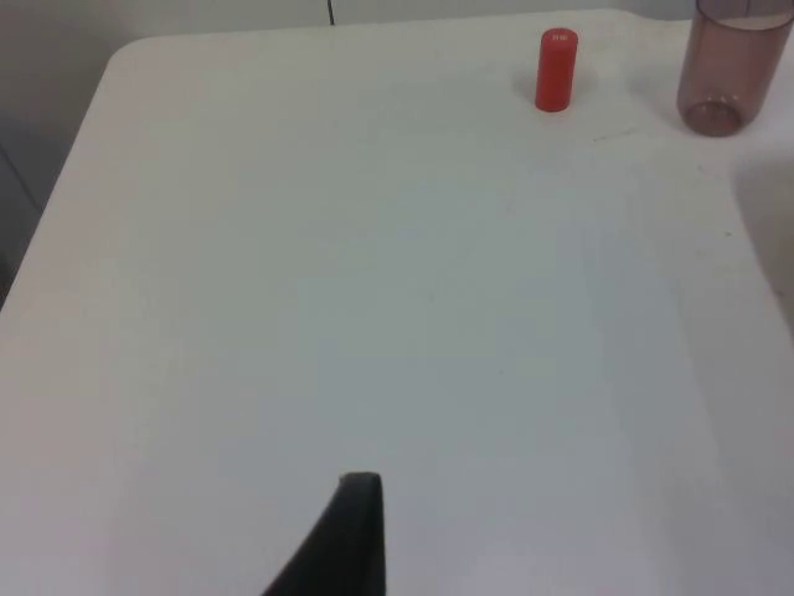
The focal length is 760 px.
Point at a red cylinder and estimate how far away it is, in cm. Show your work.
Pixel: (556, 70)
Edges: (551, 112), (560, 27)
Apparent size = sqrt((560 - 551)^2 + (112 - 27)^2) = 85 px
True size ≈ 6.8 cm
Depth = focal length * true size / apparent size = 760 * 6.8 / 85 = 60.8 cm
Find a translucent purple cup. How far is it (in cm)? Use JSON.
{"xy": [731, 62], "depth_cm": 54.8}
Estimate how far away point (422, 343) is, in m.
0.489
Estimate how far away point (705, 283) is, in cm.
50.7
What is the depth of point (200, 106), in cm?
67.6
